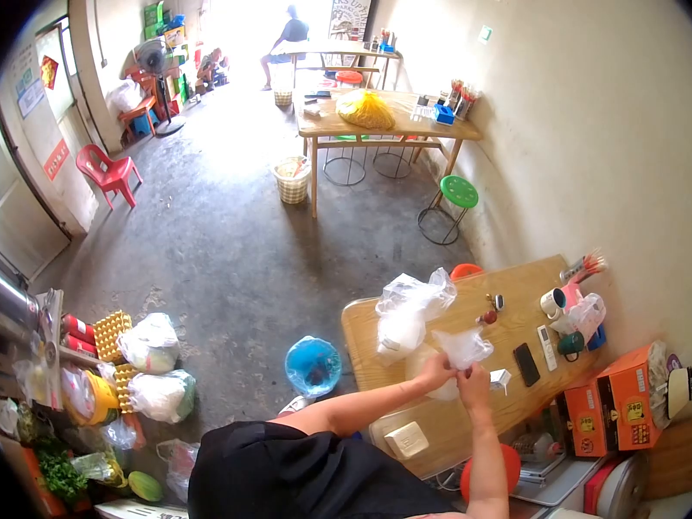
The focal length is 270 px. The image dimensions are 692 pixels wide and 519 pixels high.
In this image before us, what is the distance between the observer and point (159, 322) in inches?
49.36

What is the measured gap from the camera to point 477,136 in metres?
1.494

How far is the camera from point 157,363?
3.550 ft

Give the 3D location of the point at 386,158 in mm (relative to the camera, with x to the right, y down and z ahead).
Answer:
(343, -874, 2163)

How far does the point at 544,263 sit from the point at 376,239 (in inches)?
43.34

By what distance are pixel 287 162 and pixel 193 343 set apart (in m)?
1.321

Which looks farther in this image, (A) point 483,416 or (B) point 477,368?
(B) point 477,368

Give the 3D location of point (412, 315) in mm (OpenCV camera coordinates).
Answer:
(165, 141, 646)

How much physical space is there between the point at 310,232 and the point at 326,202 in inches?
12.35

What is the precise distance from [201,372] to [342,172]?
1.742 meters

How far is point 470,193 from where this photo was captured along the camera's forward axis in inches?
61.73

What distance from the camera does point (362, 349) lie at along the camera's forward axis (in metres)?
0.763

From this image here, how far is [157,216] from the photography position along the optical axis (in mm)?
1636

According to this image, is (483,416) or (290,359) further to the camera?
(290,359)

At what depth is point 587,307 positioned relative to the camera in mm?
732

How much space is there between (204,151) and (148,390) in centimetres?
197.1

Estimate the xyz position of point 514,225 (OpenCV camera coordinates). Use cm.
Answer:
(99.9, -20.9, 134.5)

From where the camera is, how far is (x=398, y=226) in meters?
1.888

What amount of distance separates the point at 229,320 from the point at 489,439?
1.419 meters

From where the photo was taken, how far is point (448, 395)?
0.612 m

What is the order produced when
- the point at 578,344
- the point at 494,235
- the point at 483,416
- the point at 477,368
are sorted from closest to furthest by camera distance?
the point at 483,416
the point at 477,368
the point at 578,344
the point at 494,235

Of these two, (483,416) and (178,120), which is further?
(178,120)

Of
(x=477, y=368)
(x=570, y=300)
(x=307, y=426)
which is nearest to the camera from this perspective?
(x=307, y=426)
